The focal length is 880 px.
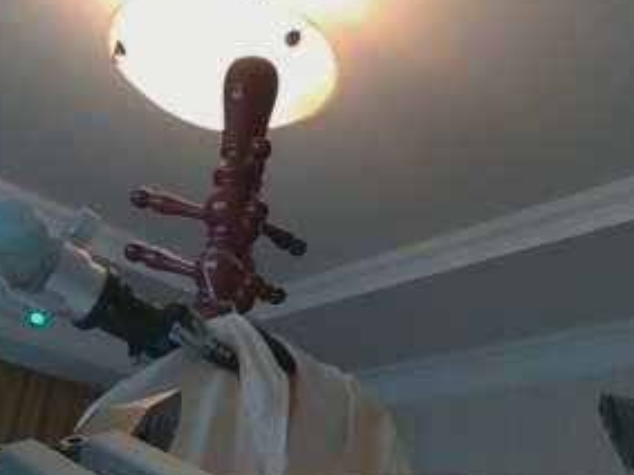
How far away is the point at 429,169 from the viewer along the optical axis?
3.339m

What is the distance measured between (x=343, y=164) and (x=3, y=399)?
3.061 meters

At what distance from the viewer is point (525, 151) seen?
10.273ft

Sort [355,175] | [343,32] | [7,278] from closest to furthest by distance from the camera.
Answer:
[7,278], [343,32], [355,175]

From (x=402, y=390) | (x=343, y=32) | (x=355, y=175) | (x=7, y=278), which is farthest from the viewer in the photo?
(x=402, y=390)

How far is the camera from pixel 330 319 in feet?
14.985

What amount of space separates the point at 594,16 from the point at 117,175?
2104mm

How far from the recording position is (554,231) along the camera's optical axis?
3.439 m

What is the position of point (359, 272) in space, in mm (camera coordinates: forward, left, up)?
(4218, -209, -164)

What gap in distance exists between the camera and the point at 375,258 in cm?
416.2

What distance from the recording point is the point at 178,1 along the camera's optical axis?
6.737 feet

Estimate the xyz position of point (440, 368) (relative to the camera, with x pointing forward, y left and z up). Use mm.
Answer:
(5093, -719, -757)

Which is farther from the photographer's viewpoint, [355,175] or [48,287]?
[355,175]

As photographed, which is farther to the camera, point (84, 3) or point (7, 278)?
point (84, 3)

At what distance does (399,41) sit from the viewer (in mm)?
2635

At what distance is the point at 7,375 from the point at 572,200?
11.923ft

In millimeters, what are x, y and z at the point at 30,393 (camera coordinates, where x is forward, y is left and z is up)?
(5480, 1754, -953)

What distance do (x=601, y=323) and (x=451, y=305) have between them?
0.748 meters

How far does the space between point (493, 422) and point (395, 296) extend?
1.031 metres

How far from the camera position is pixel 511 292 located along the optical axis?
157.03 inches

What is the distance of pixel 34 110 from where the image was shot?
329.9 cm

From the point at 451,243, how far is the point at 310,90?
170.0 cm

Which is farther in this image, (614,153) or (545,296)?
(545,296)
